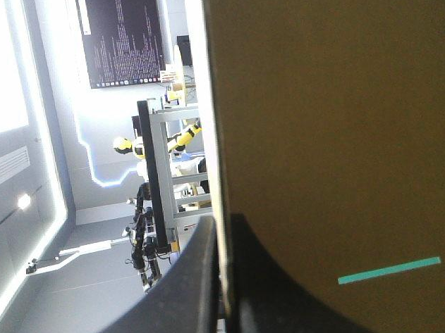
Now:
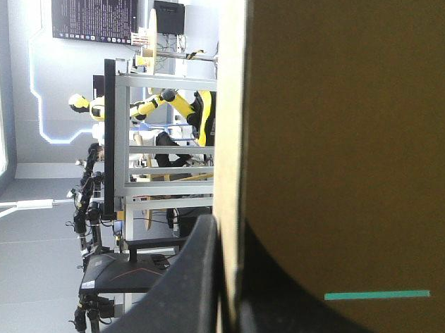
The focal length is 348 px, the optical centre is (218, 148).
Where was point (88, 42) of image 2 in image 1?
[123, 87]
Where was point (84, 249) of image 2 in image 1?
[145, 284]
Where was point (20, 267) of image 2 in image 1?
[91, 310]
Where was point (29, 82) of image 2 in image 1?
[76, 133]
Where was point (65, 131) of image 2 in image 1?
[115, 173]
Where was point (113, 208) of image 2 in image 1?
[166, 240]
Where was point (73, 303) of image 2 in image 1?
out of view
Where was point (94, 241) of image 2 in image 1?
[153, 275]
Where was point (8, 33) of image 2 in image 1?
[52, 93]
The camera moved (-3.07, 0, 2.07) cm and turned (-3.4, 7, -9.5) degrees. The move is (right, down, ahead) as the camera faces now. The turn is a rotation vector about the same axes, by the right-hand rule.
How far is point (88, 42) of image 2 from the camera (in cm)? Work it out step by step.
Match in image 1: (123, 87)
Lens distortion: small
With the camera's turn undone = (123, 87) rotated by (3.4, -7, 9.5) degrees = (88, 43)
Disparity in y = 43 - 42 = 1 px, too small to triangulate
Estimated depth ≈ 532.6 cm
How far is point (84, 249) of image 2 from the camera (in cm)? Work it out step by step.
Match in image 1: (145, 284)
Lens distortion: small
With the camera's turn undone = (145, 284) rotated by (3.4, -7, 9.5) degrees = (81, 248)
Disparity in x = 81 - 84 = -3 px, too small to triangulate
Estimated depth ≈ 236.0 cm
